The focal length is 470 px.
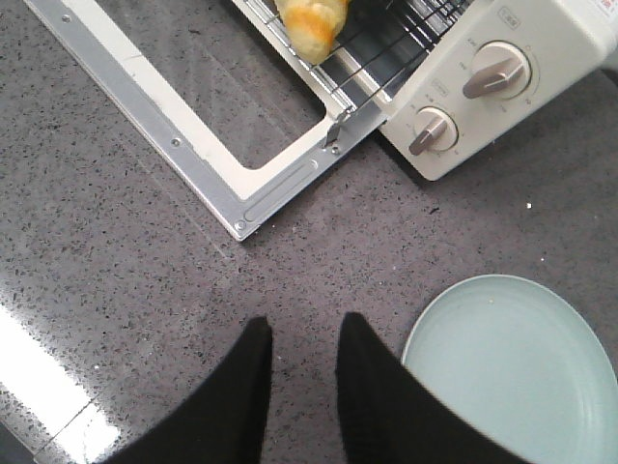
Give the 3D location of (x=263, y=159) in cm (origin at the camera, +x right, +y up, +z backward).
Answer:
(-4.1, 5.2, -39.3)

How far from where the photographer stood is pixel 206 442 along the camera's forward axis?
67 millimetres

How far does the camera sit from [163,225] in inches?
13.90

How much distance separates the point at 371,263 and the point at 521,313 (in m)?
0.140

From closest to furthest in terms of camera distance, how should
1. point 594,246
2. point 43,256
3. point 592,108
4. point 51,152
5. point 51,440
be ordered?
point 51,440, point 43,256, point 51,152, point 594,246, point 592,108

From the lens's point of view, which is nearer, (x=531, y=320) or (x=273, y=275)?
(x=273, y=275)

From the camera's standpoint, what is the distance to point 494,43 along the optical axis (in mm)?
279

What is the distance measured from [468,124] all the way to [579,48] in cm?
9.0

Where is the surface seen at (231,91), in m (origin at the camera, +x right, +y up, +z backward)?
(-0.069, 0.111, -0.404)

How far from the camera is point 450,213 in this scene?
0.431 meters

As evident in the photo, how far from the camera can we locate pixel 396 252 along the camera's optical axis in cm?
40.3

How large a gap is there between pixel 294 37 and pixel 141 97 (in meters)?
0.118

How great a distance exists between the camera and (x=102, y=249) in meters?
0.336

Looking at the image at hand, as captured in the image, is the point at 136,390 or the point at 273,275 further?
the point at 273,275

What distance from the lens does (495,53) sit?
0.914 ft

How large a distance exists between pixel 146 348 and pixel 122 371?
0.066 feet

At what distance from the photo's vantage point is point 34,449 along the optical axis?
29.0 centimetres

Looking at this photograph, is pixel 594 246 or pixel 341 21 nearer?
pixel 341 21

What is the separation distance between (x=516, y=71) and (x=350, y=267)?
7.43 inches

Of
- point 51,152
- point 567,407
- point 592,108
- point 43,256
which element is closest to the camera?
point 43,256

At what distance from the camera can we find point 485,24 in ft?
0.905

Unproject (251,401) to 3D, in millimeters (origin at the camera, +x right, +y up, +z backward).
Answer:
(-12, -37, -97)

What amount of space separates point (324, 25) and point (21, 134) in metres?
0.230
